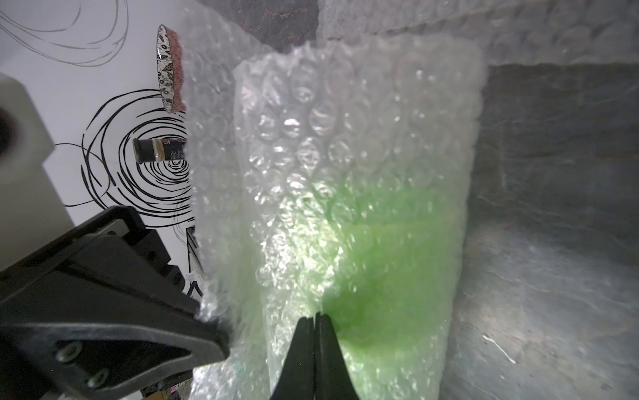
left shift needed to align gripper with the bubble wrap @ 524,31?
no

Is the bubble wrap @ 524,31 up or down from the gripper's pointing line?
up

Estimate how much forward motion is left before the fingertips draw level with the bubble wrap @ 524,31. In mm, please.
52 millimeters

